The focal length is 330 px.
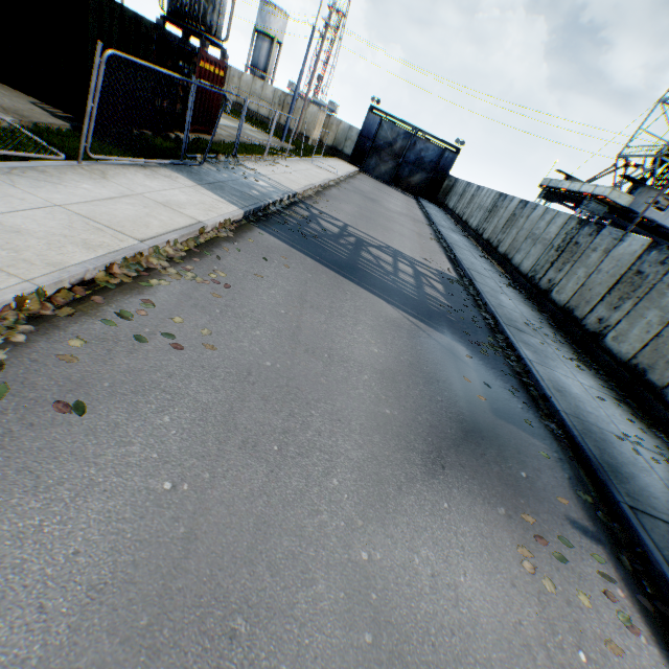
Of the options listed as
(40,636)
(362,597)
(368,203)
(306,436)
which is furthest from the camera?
(368,203)

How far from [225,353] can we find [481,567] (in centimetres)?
351

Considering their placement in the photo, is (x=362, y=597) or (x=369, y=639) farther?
(x=362, y=597)

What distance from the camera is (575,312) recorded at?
1116 centimetres

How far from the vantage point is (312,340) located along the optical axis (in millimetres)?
5199

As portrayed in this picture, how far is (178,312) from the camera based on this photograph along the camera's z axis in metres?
4.47

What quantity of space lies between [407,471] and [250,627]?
2.13 metres

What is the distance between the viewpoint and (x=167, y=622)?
6.60ft

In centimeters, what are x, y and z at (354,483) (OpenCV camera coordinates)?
(20, 149, 335)

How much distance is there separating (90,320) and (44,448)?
1688 millimetres

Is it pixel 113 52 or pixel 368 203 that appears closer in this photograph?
pixel 113 52

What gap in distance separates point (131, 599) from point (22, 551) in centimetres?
71

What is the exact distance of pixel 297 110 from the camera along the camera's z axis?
3472 cm

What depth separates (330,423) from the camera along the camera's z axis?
3.89 metres

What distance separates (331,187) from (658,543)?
63.3ft

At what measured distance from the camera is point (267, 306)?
550 cm

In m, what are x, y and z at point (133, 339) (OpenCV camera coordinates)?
(-2.26, 0.05, 3.76)

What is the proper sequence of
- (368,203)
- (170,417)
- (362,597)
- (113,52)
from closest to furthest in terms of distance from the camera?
1. (362,597)
2. (170,417)
3. (113,52)
4. (368,203)

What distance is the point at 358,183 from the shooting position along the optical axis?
26922 millimetres

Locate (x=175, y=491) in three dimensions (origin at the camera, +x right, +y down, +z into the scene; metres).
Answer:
(-1.25, 1.24, 2.63)

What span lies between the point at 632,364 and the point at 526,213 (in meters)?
11.9

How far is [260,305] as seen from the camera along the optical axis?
5.45m

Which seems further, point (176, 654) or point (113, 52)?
point (113, 52)
